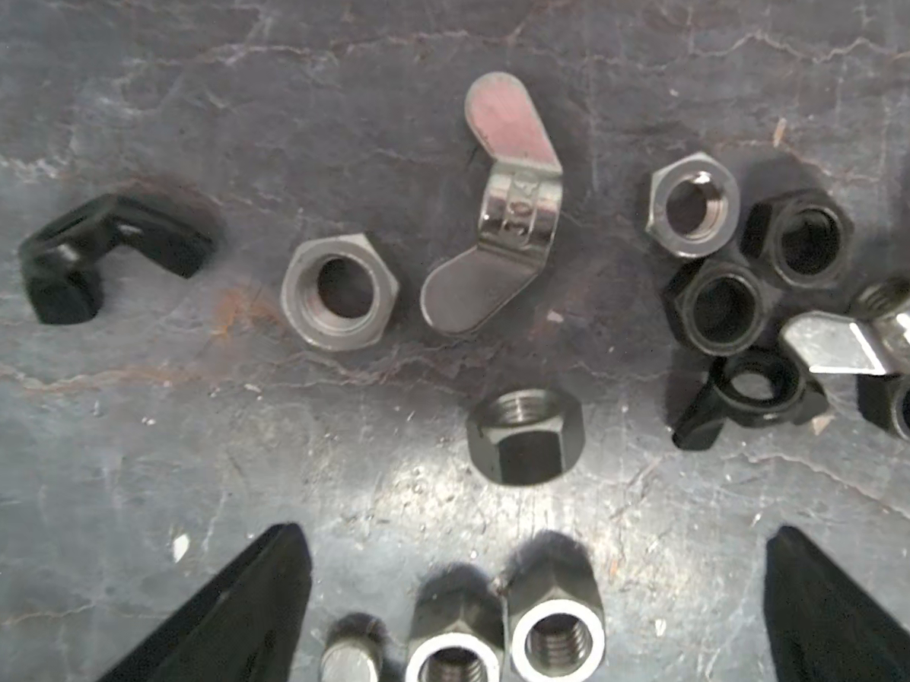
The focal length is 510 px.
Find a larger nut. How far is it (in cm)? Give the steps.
Pixel: (695, 208)
Opposite edges: (648, 204), (739, 204)
Size in the image = 739 - 648 = 91 px
Real size ≈ 2.1 cm
Distance from the camera = focal length * real size / size in the image = 510 * 2.1 / 91 = 11.8 cm
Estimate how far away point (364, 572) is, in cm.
13.0
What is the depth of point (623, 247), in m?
0.126
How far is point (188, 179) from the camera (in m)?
0.116
